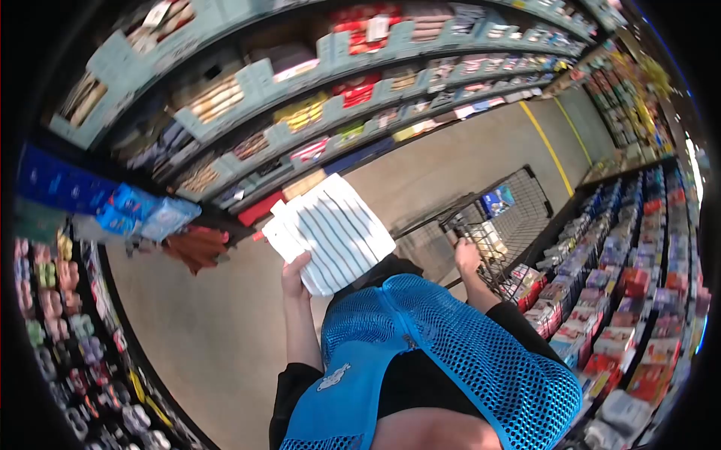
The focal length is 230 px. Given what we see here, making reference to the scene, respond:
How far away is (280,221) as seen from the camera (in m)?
0.389

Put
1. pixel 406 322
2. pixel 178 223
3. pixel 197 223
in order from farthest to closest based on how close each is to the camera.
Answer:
1. pixel 197 223
2. pixel 178 223
3. pixel 406 322

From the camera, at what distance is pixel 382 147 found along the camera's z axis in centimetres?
140.9

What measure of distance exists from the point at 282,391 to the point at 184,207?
24.07 inches

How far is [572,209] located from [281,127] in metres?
2.816

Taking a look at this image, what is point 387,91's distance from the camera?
2.505ft

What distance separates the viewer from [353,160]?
4.484ft

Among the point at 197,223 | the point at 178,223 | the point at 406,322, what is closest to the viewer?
the point at 406,322

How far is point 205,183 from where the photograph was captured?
2.115ft

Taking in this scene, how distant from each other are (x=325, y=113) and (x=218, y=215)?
74.0 centimetres

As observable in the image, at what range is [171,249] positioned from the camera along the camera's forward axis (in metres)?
0.769

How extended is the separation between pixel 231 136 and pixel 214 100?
15.8 centimetres

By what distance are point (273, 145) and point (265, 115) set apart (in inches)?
6.46

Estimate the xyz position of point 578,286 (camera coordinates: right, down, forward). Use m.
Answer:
(1.273, 0.315, 0.902)

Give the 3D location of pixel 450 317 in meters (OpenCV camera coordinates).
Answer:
(0.133, 0.131, 0.325)

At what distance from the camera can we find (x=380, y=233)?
0.408 metres

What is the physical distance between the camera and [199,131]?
1.408 feet

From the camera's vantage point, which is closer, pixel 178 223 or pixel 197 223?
pixel 178 223

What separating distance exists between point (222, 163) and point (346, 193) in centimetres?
51.8

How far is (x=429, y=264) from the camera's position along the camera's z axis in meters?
1.569

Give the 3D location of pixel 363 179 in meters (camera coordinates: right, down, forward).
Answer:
(-0.008, -0.354, 1.485)

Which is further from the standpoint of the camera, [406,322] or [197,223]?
[197,223]
